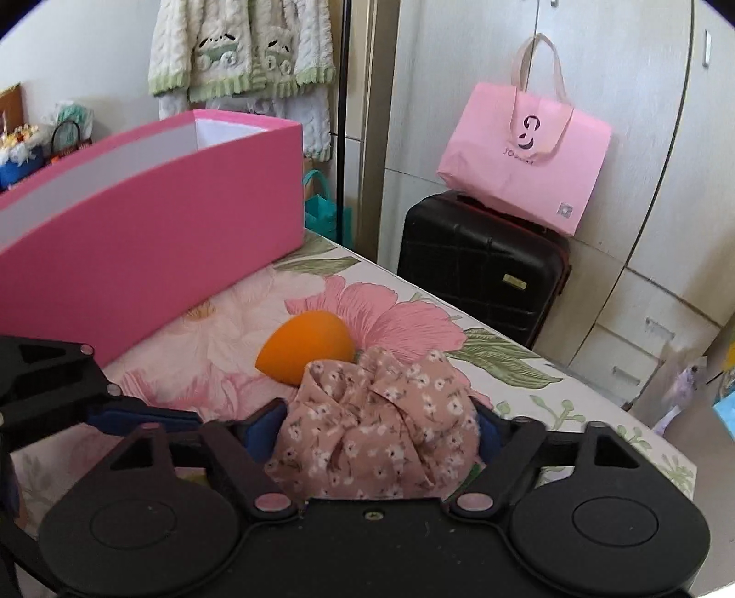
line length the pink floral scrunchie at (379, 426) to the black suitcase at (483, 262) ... 0.594 m
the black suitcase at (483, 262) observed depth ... 0.645 m
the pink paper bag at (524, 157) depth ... 0.566 m
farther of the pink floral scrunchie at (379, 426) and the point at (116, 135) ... the point at (116, 135)
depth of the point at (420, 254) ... 0.733 m
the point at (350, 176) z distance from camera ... 1.135 m
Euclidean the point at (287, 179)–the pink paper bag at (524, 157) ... 0.536 m
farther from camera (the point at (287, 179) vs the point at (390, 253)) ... the point at (390, 253)
